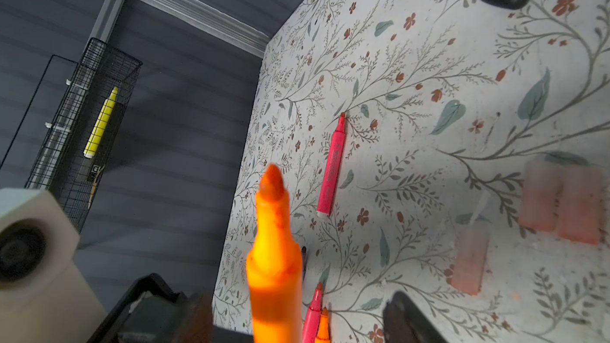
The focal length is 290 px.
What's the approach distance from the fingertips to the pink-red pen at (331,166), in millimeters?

Around 240 millimeters forward.

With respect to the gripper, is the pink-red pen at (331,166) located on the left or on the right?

Right!

